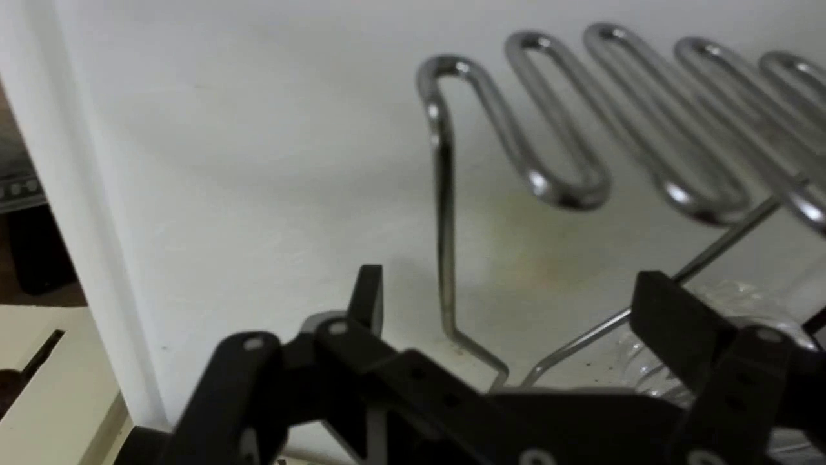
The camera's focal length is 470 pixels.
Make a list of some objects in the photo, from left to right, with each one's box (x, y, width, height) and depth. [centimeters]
metal wire rack: [416, 23, 410, 366]; 13.7 cm
clear glass: [619, 280, 205, 184]; 17.8 cm

